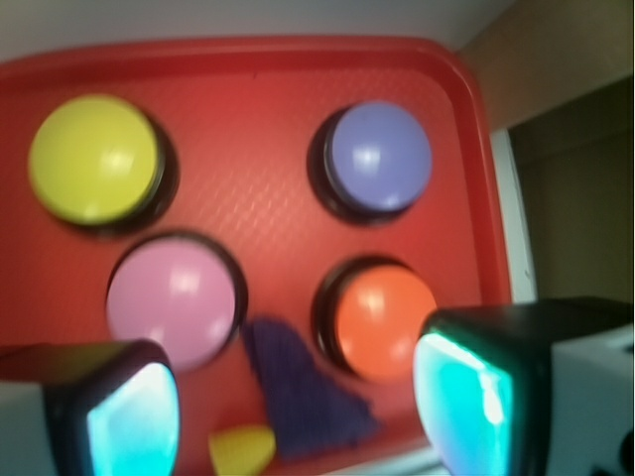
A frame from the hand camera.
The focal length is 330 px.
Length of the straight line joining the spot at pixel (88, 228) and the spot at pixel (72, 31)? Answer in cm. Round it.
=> roughly 13 centimeters
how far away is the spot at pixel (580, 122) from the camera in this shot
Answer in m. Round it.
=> roughly 0.23 meters
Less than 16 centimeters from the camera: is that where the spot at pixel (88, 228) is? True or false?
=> false
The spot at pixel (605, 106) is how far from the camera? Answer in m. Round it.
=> roughly 0.21 meters
